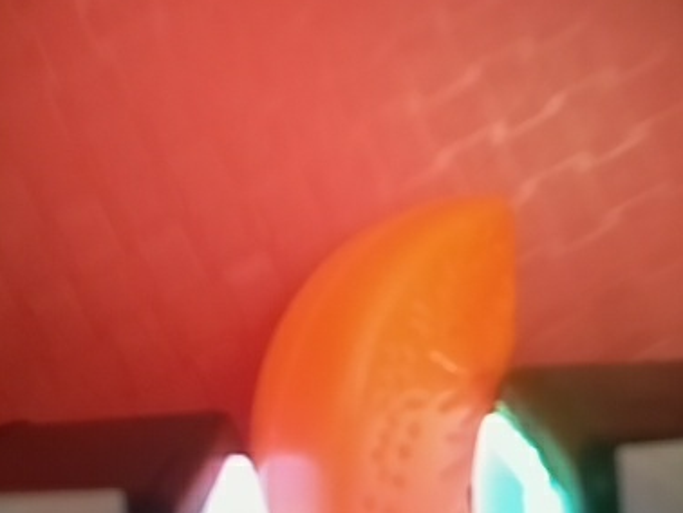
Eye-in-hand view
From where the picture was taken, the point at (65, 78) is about 8.3 centimeters away.
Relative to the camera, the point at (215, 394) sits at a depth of 8.2 centimeters.
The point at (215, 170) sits 8.3 centimeters from the camera.
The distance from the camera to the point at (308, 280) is 7.8 centimeters.
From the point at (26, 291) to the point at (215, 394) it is 3.0 centimeters.
